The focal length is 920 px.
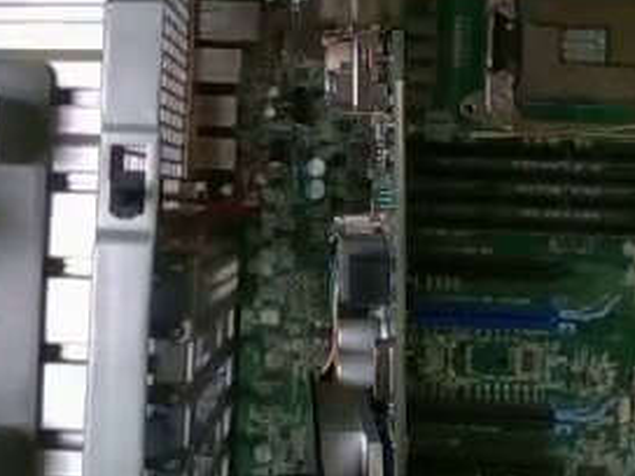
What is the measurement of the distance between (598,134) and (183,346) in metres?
0.207

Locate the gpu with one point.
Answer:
[349,285]

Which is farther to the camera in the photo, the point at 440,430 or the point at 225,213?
the point at 440,430

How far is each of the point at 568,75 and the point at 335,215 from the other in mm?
116

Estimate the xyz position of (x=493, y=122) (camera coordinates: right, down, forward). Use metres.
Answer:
(0.075, -0.050, 0.393)

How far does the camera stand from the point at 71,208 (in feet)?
1.389

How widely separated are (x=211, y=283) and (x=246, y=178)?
7.8 centimetres

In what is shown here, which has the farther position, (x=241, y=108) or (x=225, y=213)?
(x=241, y=108)

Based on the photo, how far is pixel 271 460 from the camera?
0.403 metres

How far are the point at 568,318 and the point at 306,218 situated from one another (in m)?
0.118

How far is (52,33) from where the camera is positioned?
42.1 centimetres

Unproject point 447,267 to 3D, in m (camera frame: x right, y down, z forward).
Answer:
(0.055, 0.012, 0.398)

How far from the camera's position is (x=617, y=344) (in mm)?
397

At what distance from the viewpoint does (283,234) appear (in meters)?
0.400

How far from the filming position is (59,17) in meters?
0.421

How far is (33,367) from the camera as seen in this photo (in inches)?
16.57

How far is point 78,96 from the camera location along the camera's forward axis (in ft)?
1.383
